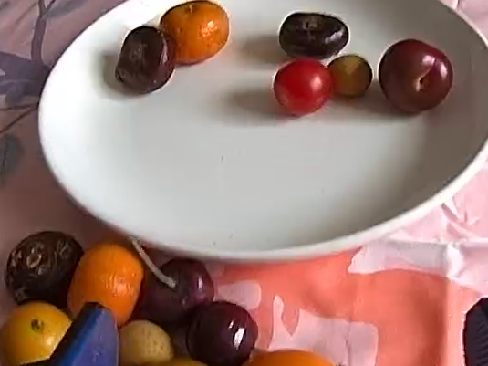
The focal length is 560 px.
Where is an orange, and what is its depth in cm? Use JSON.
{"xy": [195, 30], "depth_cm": 32.8}
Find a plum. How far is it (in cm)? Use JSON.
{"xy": [414, 76], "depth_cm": 28.7}
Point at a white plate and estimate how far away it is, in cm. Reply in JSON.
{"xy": [212, 197], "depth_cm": 27.2}
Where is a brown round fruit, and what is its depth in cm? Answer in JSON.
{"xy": [43, 266], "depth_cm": 22.9}
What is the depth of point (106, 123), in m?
0.311
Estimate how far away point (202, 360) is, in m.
0.201
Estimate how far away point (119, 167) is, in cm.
28.7
